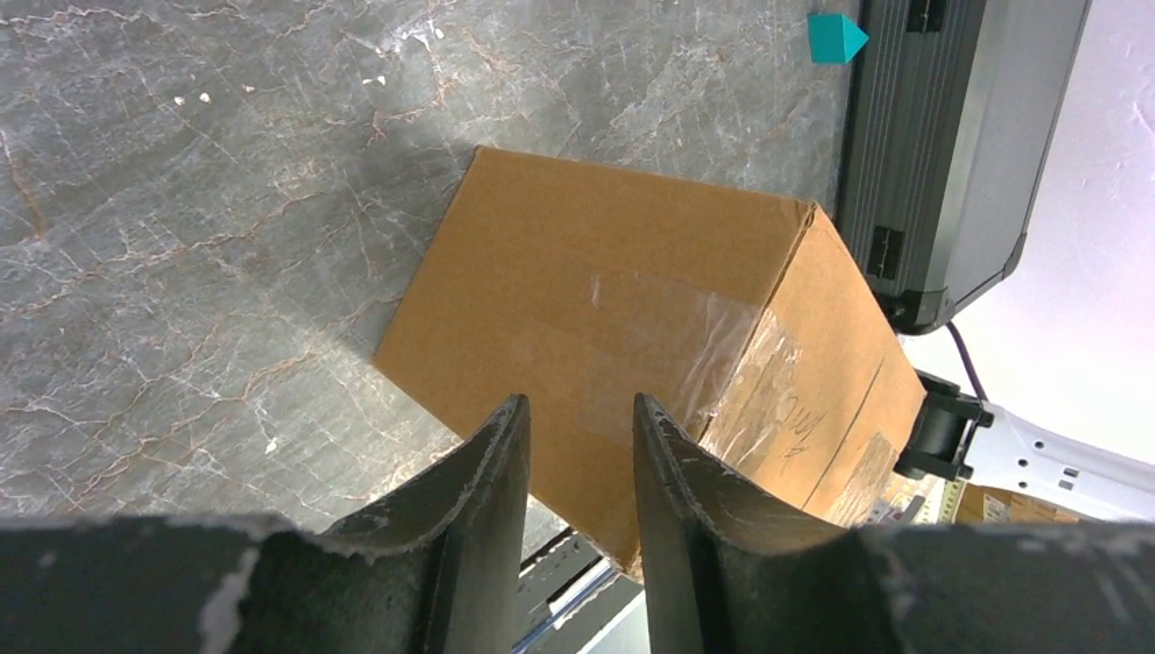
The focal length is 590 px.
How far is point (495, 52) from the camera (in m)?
0.25
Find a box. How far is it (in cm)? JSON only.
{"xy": [614, 282], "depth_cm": 18.8}
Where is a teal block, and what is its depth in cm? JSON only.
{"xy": [839, 40], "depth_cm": 40.2}
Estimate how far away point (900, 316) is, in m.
0.50
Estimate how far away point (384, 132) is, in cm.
23.1
